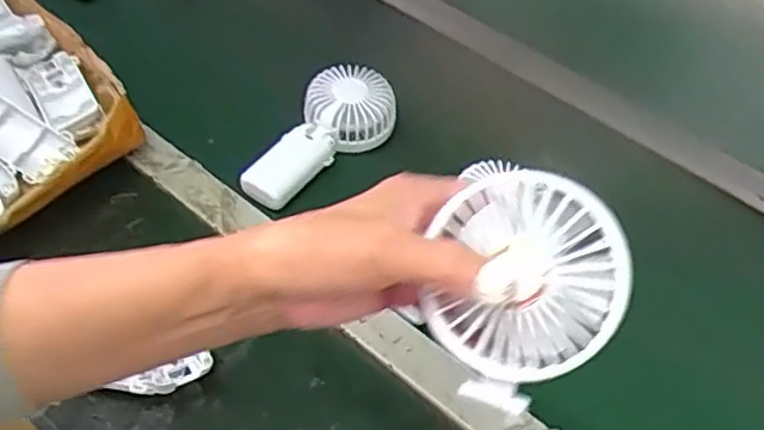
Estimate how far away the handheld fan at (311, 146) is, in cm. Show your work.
Endpoints: (377, 71), (274, 210)
True size ~ 16.4 cm
Apparent size = sqrt((377 - 274)**2 + (210 - 71)**2) = 173 px
Focal length ~ 720 px
Distance from the camera = focal length * true size / apparent size = 720 * 16.4 / 173 = 68.3 cm
